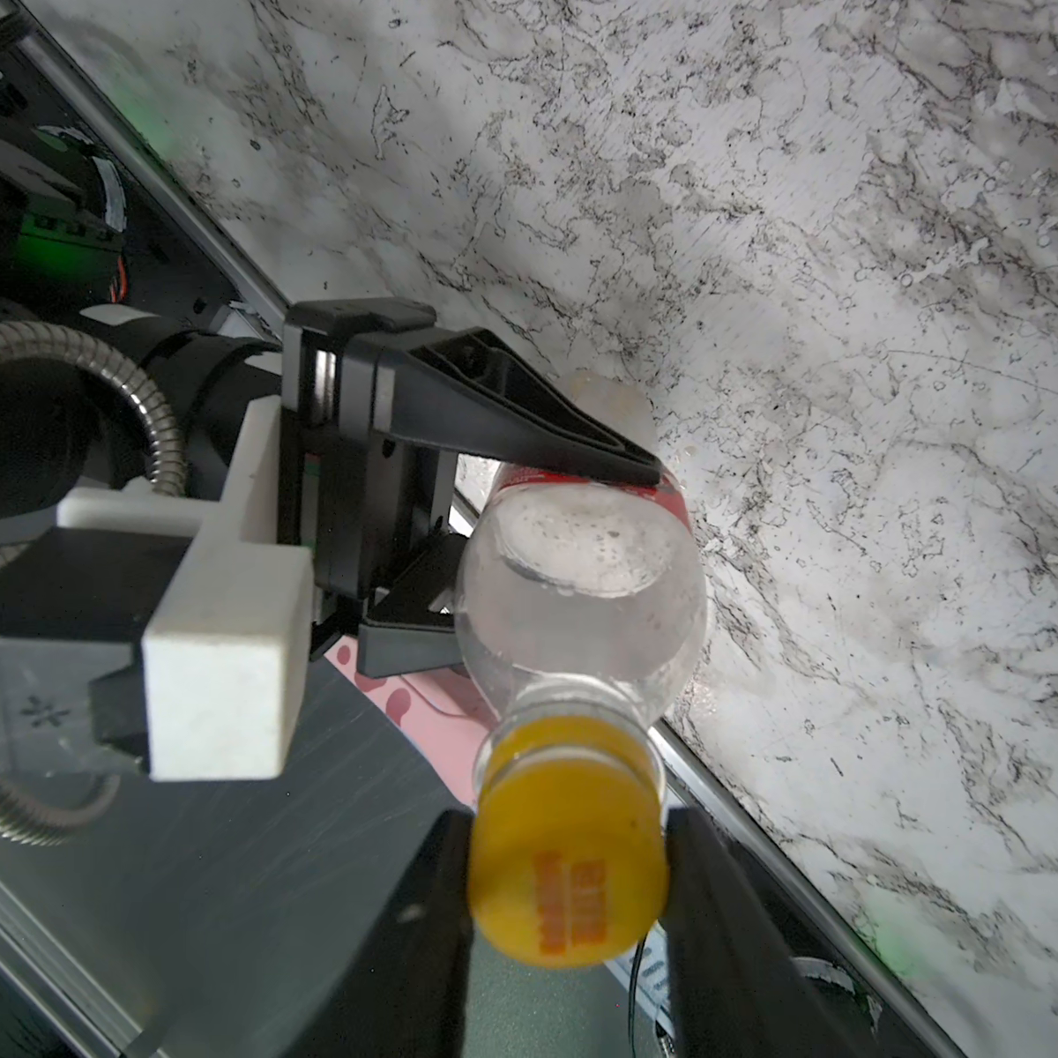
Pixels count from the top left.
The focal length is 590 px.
Tell me which of the red label at (515, 475) and the orange-yellow cap at (568, 843) sits nearer to the lens. -> the orange-yellow cap
To grasp the orange-yellow cap at (568, 843), what opening width is needed, in cm? -> 2.7 cm
